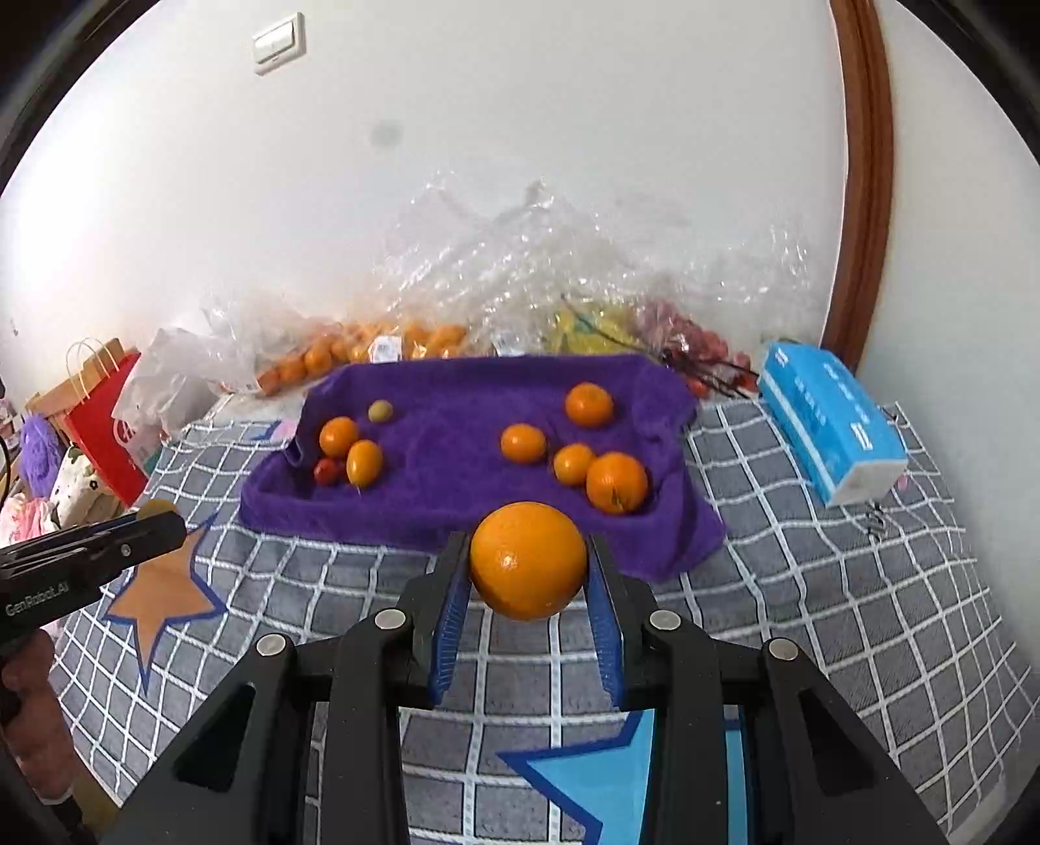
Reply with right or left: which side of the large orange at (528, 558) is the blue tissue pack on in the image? right
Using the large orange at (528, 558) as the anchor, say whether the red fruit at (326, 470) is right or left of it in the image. left
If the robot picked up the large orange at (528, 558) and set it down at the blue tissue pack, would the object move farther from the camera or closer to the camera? farther
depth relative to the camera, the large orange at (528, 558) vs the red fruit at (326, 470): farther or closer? closer
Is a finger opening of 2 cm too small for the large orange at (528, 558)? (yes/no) yes
